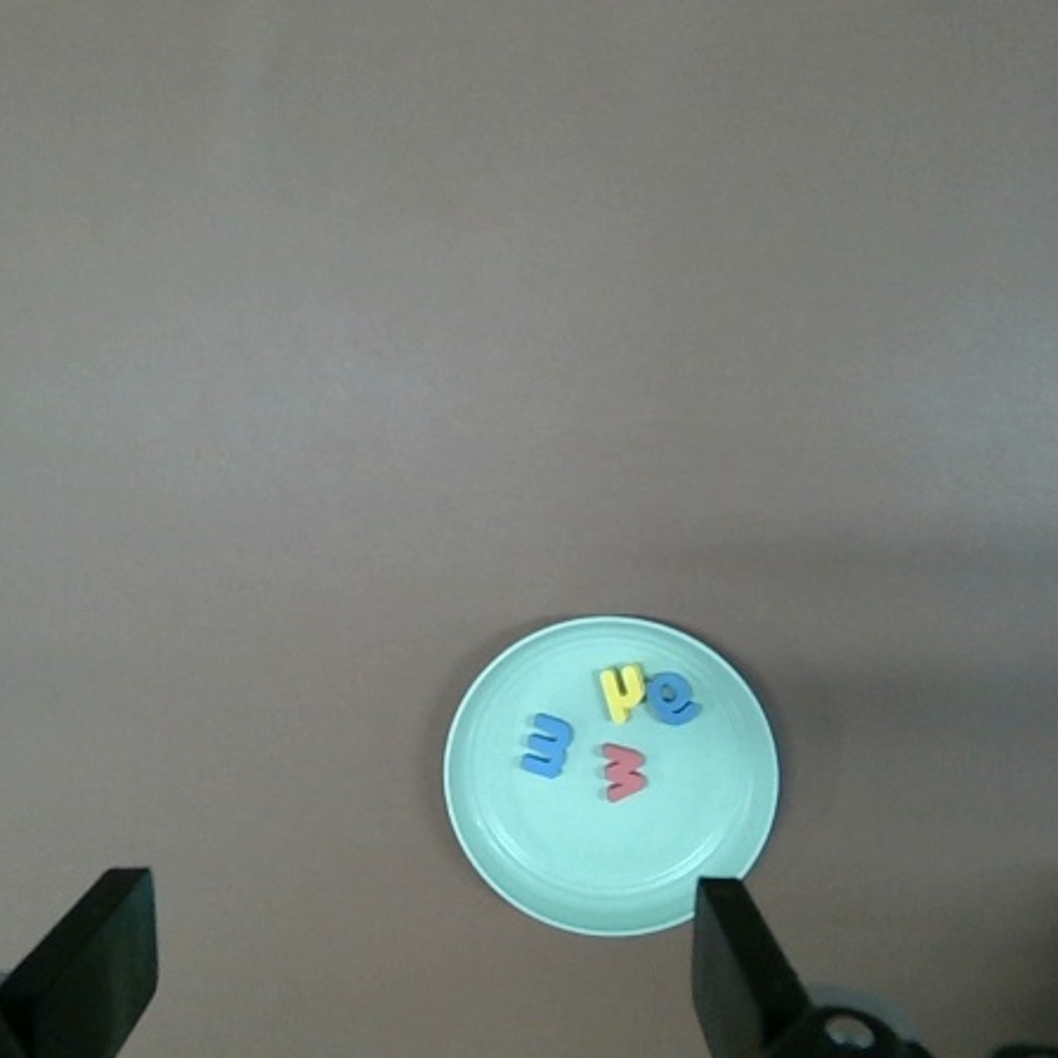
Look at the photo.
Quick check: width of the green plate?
199 millimetres or so.
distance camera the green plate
I'd estimate 574 millimetres.
